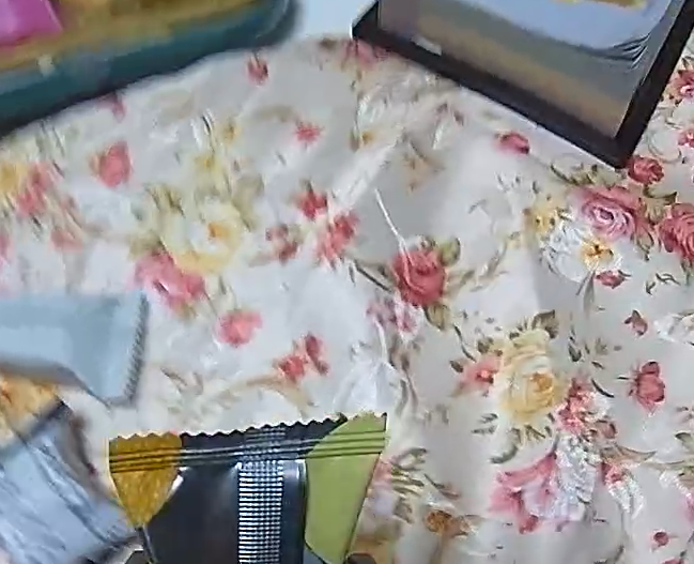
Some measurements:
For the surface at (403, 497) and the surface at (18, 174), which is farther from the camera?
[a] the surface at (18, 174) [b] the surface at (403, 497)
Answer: a
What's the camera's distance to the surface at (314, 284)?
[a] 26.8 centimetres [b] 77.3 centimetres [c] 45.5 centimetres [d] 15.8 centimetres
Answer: a
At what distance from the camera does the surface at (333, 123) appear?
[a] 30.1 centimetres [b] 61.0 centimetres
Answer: a
